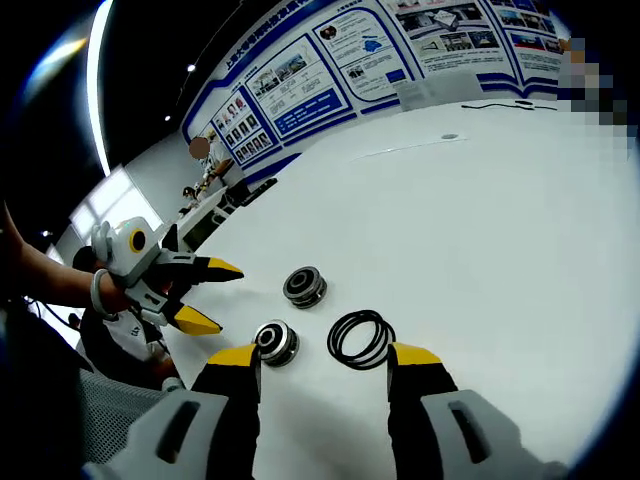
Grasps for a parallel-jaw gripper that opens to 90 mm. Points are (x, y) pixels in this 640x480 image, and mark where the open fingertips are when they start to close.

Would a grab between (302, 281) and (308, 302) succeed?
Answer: No

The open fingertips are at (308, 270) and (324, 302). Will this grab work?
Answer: Yes

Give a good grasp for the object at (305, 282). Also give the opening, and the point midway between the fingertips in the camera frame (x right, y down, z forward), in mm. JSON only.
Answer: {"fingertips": [[283, 309], [330, 271]], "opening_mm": 63, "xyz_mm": [-17, 44, 216]}

